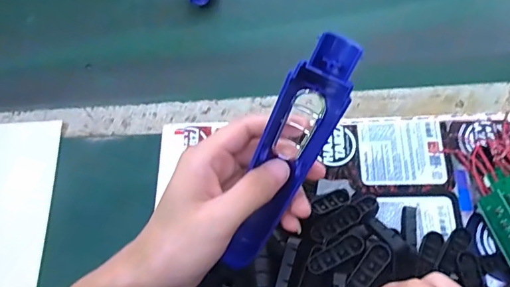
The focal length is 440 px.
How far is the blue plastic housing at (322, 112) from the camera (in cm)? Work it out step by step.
Endpoints: (345, 38), (229, 267)
True size ≈ 17.1 cm
Apparent size = √((345 − 229)² + (267 − 38)²) = 257 px
Distance from the camera = focal length × true size ÷ apparent size = 440 × 17.1 ÷ 257 = 29.3 cm
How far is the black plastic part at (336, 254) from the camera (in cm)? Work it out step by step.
Endpoints: (308, 269), (363, 240)
True size ≈ 5.0 cm
Apparent size = √((363 − 308)² + (269 − 240)²) = 62 px
Distance from the camera = focal length × true size ÷ apparent size = 440 × 5.0 ÷ 62 = 35.5 cm
